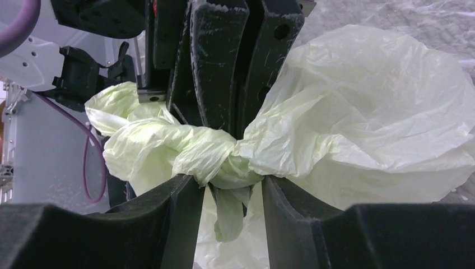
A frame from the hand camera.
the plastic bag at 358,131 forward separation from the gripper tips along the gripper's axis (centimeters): 1.4
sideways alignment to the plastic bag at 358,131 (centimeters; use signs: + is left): -7.6
